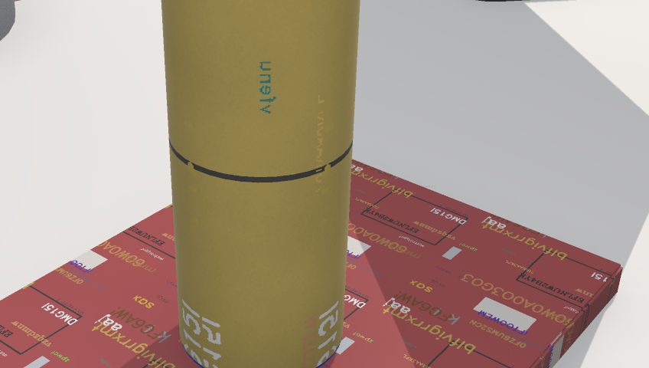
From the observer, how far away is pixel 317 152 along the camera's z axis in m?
0.264

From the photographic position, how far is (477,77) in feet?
1.764

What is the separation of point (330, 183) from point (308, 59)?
0.133 feet

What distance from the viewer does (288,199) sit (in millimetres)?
267

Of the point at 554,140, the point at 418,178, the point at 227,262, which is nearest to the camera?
the point at 227,262

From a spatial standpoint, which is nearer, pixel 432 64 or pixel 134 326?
pixel 134 326

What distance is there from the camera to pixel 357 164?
0.425 m

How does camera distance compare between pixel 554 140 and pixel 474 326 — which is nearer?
pixel 474 326

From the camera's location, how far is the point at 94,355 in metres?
0.313

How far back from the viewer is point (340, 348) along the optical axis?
320 mm

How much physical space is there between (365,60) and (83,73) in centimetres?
15.5

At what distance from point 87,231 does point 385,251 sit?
12.2 cm

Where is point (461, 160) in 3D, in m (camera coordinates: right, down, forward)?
(0.064, -0.011, 0.457)

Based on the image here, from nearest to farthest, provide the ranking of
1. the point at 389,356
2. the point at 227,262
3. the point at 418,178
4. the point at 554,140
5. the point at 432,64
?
the point at 227,262 → the point at 389,356 → the point at 418,178 → the point at 554,140 → the point at 432,64

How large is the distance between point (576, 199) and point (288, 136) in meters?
0.211

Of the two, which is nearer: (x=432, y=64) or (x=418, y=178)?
(x=418, y=178)

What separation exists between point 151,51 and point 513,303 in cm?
29.1

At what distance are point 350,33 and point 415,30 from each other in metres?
0.345

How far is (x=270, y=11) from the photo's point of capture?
238 mm

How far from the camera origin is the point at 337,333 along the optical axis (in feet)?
1.015

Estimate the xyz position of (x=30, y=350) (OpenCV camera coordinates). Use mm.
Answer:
(-94, 53, 314)

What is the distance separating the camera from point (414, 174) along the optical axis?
44.4cm

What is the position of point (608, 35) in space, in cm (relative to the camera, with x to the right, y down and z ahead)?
(17.3, -9.0, 59.7)
